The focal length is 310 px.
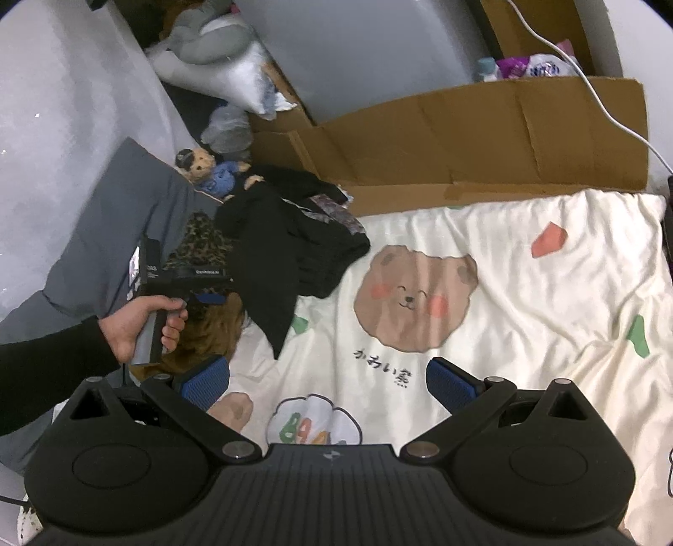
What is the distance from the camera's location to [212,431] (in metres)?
0.063

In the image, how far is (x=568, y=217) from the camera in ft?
1.306

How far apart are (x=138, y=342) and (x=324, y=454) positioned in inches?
17.53

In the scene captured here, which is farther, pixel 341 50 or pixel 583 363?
pixel 341 50

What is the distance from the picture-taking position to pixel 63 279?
1.956ft

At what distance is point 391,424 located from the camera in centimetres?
35.6

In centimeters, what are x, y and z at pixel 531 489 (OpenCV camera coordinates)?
(3.6, 3.7, 3.9)

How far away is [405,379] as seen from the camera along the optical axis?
393 millimetres

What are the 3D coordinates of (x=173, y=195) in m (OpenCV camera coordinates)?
(-0.438, -0.248, 0.759)

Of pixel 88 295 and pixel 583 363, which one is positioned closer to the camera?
pixel 583 363

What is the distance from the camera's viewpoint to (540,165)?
1.553 feet

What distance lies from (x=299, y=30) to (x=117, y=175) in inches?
24.23

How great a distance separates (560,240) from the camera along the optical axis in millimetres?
388

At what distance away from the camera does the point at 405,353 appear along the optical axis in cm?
42.1

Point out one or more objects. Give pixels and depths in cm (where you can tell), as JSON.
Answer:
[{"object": "grey pillow", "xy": [105, 235], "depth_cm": 65.7}, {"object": "white cable", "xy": [588, 83]}, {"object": "cream bear-print sheet", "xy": [526, 294], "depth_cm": 37.4}]

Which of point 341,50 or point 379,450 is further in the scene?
point 341,50

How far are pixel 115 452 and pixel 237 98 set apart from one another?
0.904m

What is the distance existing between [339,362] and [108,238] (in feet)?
2.205
